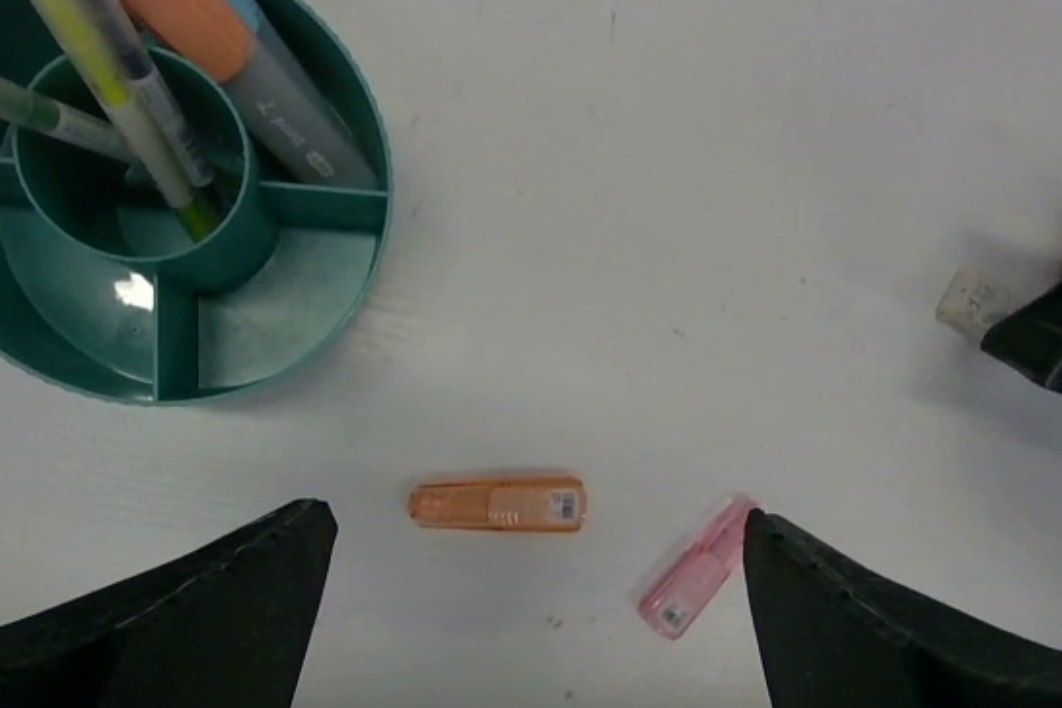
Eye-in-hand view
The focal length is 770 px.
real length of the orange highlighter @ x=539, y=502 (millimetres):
85
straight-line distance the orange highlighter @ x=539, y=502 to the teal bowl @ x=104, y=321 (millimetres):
200
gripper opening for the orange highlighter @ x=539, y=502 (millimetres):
25
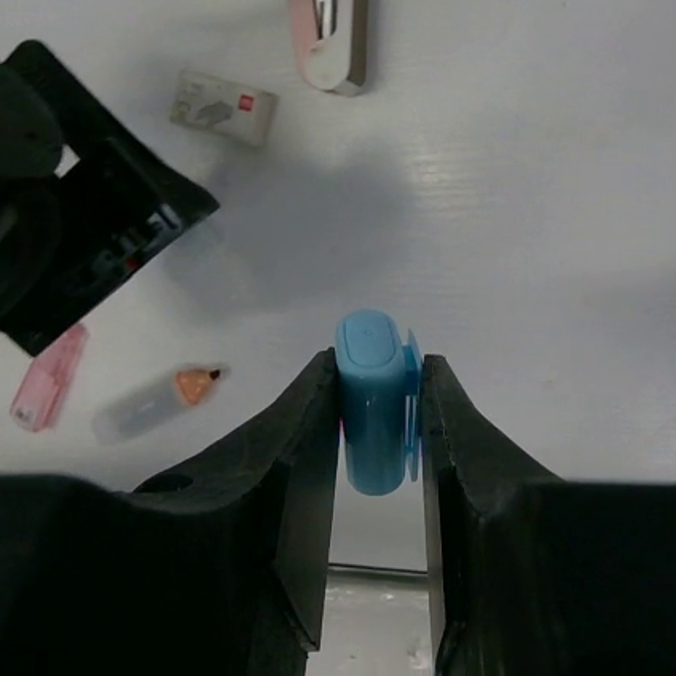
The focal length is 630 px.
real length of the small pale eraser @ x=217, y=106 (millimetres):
57
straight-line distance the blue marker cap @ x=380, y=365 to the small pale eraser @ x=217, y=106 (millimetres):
276
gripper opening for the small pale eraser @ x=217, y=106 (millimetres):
29
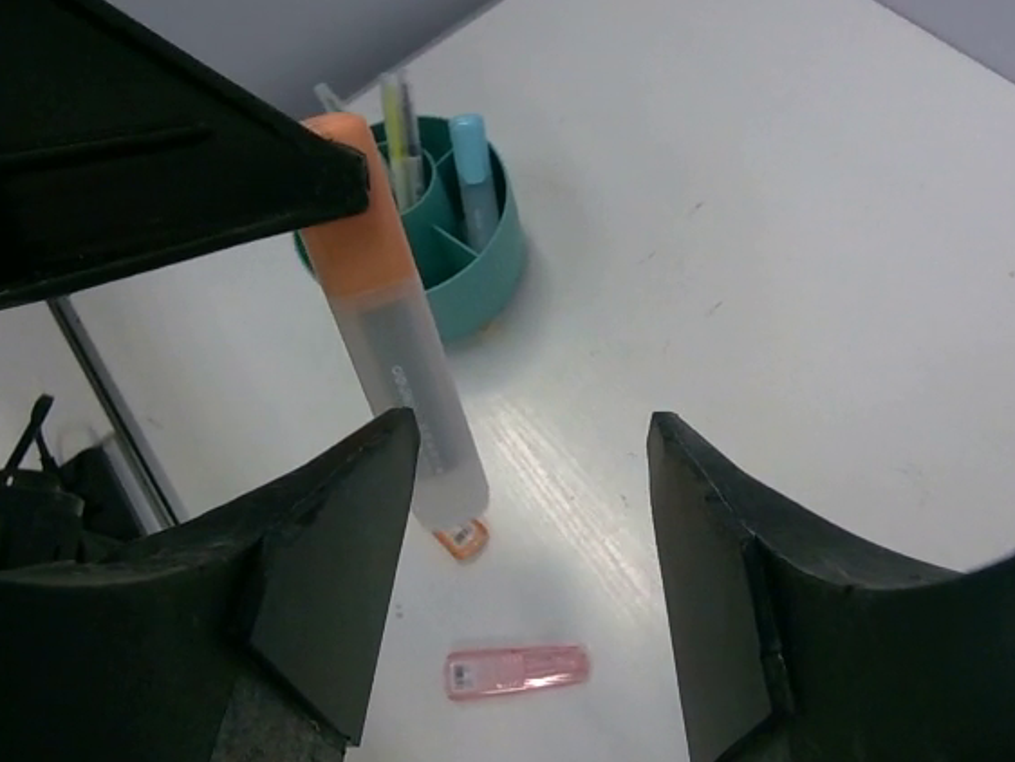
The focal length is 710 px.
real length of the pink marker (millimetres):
86
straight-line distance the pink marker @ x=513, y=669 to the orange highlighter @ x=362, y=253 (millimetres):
329
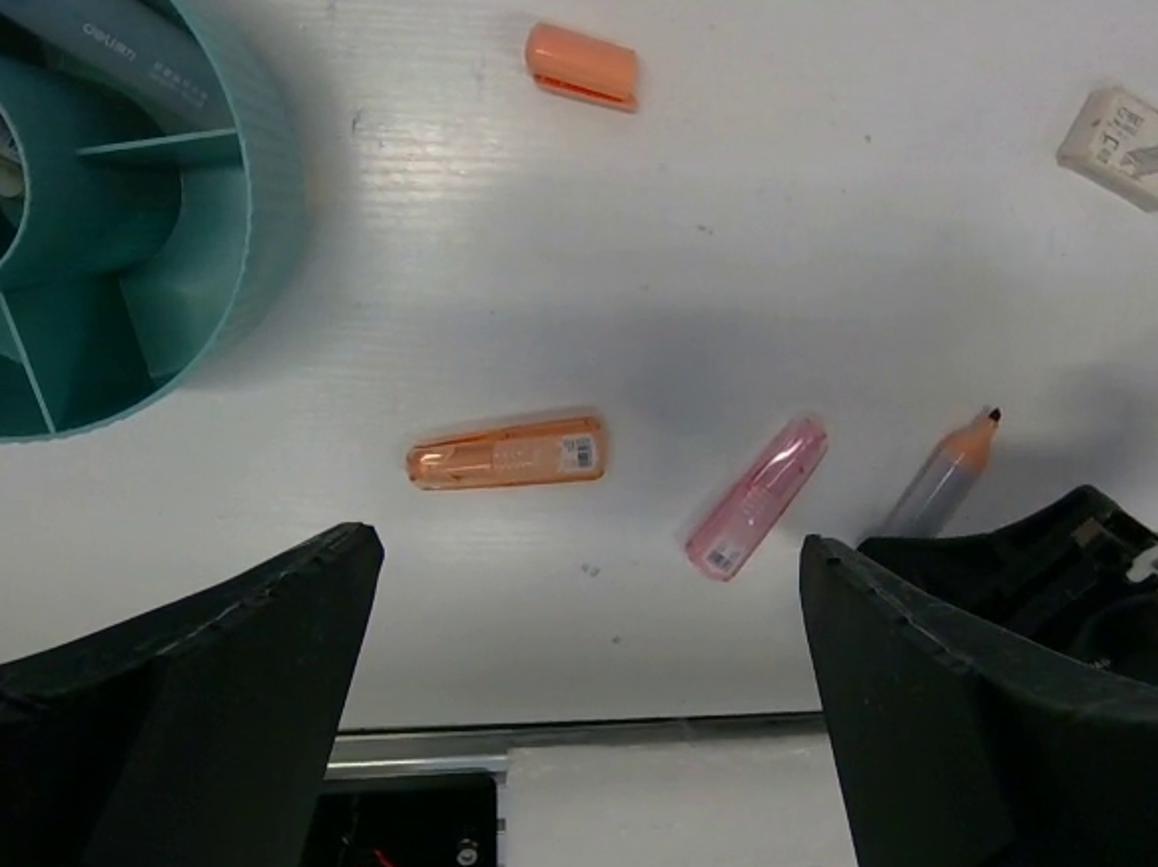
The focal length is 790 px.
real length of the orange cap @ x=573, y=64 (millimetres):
41
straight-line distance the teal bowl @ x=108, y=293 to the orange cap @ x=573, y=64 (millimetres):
182
